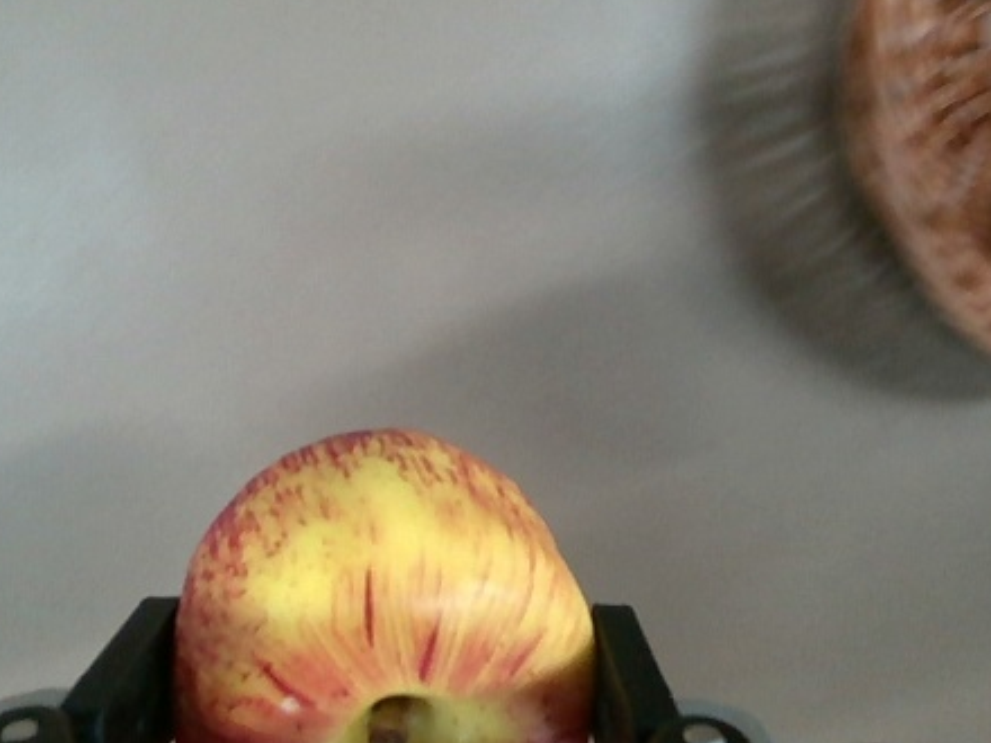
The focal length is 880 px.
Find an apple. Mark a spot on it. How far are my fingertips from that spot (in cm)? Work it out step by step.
Where the fingertips would meet: at (386, 668), depth ≈ 16.4 cm
Apple: at (386, 638), depth ≈ 12.1 cm
Ahead = object depth - fingertip depth = 12.1 - 16.4 = -4.3 cm
Right of the fingertips ≈ 0.3 cm
Down from the fingertips ≈ -2.1 cm
Straight-line distance = √(ahead² + right² + down²) = √((-4.3)² + 0.3² + (-2.1)²) = 4.8 cm
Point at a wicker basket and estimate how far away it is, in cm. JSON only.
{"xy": [947, 228], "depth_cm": 28.2}
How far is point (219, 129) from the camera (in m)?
0.303
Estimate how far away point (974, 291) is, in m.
0.288
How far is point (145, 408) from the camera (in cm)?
31.4
